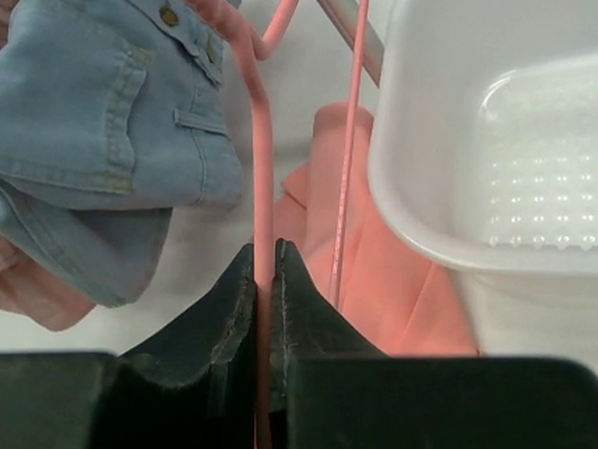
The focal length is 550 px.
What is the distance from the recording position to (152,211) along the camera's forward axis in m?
0.436

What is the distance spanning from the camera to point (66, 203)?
0.350 m

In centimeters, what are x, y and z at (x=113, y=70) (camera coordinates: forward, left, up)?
(37.8, 13.0, 10.8)

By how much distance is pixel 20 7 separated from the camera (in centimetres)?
34.1

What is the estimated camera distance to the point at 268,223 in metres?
0.137

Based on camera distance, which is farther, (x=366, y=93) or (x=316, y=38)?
(x=316, y=38)

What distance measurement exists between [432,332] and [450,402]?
1.309 ft

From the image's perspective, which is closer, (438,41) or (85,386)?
(85,386)

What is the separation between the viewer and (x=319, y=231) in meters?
0.494

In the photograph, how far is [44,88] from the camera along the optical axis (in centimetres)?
33.8

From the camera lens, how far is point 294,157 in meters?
0.589

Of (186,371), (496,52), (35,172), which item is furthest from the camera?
(496,52)

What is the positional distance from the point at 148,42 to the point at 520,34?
0.320 m

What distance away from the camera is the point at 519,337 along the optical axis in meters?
0.424

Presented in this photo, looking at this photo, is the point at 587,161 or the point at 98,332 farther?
the point at 98,332

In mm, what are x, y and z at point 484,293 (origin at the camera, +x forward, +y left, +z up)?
(449, -148, -54)

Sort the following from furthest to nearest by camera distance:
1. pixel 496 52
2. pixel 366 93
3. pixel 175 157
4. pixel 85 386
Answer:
pixel 366 93
pixel 496 52
pixel 175 157
pixel 85 386

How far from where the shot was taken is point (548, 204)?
17.76 inches

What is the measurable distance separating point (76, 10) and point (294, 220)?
0.276m

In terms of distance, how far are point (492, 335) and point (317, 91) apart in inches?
12.61

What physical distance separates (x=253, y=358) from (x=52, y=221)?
30.7 cm

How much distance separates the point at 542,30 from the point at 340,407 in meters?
0.521

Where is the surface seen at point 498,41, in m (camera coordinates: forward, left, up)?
(0.485, -0.178, 0.164)
